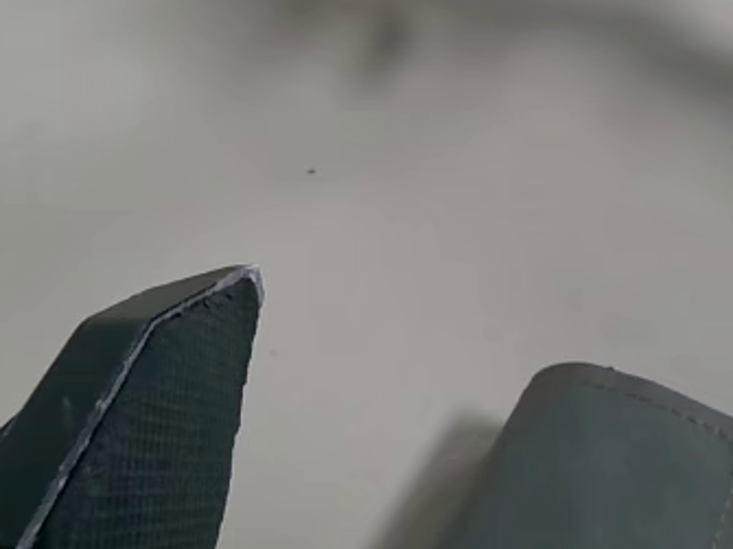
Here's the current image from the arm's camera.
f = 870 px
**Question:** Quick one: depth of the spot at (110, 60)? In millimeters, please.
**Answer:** 283 mm.

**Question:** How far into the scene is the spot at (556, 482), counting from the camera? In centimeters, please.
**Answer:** 16.2 cm.

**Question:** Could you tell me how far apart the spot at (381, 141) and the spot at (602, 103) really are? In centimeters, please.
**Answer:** 8.2 cm.

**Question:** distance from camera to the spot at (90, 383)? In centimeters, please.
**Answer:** 7.3 cm.

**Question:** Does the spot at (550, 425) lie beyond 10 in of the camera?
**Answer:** No.

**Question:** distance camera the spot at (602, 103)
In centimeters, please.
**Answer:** 29.0 cm.

